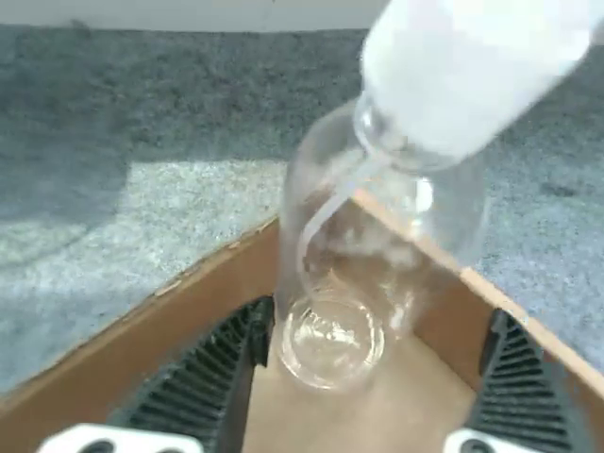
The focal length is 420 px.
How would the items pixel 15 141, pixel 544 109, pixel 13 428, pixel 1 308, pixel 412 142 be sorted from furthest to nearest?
pixel 544 109
pixel 15 141
pixel 1 308
pixel 13 428
pixel 412 142

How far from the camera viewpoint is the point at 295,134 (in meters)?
0.210

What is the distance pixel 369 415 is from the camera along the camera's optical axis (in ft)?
0.451

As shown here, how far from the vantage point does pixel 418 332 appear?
0.151m

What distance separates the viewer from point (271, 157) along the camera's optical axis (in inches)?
7.87

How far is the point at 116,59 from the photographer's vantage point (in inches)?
8.91

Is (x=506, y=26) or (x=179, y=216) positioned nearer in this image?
(x=506, y=26)

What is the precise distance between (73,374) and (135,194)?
0.297 ft

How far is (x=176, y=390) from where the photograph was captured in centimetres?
8.5

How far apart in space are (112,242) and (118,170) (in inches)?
1.45

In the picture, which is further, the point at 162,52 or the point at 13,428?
the point at 162,52

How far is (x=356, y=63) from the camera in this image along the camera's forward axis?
246 mm

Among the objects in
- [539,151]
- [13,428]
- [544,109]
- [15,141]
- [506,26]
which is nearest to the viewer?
[506,26]

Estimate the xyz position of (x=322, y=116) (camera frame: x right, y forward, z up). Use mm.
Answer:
(5, 219, 57)

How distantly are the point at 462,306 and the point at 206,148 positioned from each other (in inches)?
5.22

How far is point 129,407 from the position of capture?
3.04 inches

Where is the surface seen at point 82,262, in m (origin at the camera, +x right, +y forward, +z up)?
(-0.086, 0.160, -0.013)

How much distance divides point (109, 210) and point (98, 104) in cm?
6.6

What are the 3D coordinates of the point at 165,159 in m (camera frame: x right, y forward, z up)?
(-0.066, 0.192, 0.030)

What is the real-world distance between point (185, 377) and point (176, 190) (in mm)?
111

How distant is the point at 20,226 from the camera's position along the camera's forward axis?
16.6cm

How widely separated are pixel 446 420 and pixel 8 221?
177 millimetres
